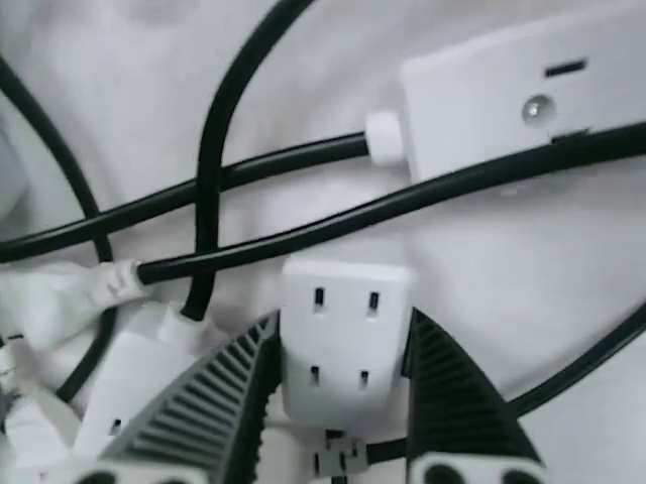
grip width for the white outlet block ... 28 mm
